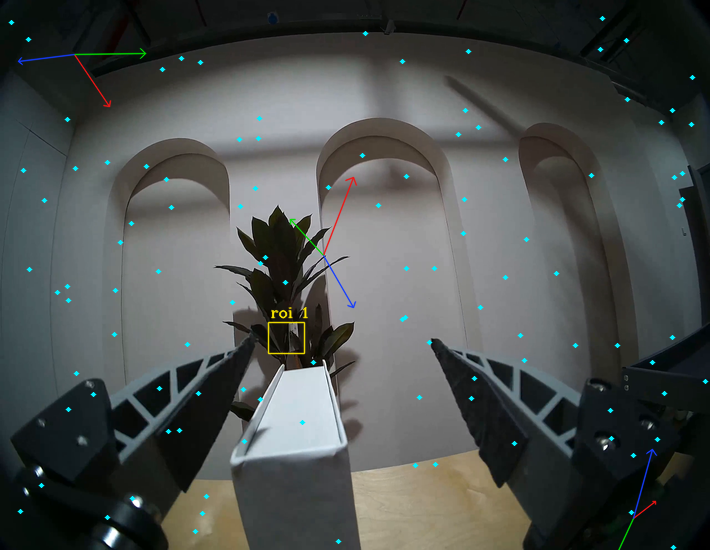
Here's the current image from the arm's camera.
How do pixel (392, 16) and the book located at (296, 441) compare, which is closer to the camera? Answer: book located at (296, 441)
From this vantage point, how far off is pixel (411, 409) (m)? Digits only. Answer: 1.51
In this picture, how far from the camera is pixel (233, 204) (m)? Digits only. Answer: 1.44
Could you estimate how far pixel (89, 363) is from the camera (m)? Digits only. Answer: 1.25
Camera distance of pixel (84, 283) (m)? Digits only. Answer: 1.31
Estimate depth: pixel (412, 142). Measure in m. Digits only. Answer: 1.71
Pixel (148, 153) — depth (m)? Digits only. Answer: 1.51
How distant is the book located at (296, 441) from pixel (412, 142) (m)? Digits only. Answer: 1.91
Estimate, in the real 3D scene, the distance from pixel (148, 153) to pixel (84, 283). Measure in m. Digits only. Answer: 0.88
